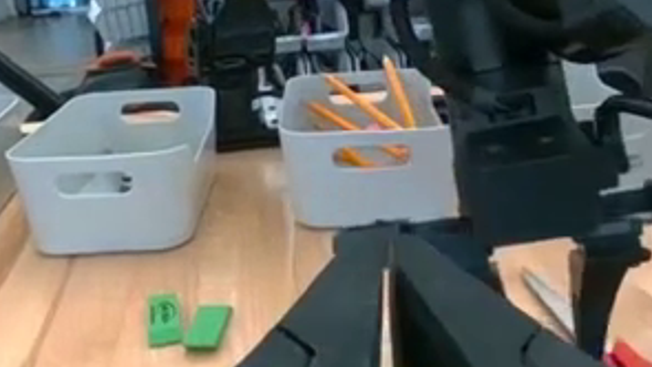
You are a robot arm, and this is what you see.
Taking depth into account, the spot at (x=326, y=51) and the spot at (x=615, y=343) are 201.9 cm apart.
The direct distance between the spot at (x=124, y=354) and the spot at (x=164, y=306) works out to 4.9 cm.
From where the picture was taken, the spot at (x=551, y=25) is about 27.9 cm away.
The depth of the spot at (x=381, y=36) is 236.5 cm.
The spot at (x=164, y=306) has a depth from the camera of 46.0 cm.
The spot at (x=551, y=25) and the spot at (x=381, y=36) are 213.2 cm apart.
The scene depth at the spot at (x=326, y=140) is 52.7 cm.
The nearer to the camera, of the spot at (x=326, y=51) and the spot at (x=124, y=354), is the spot at (x=124, y=354).
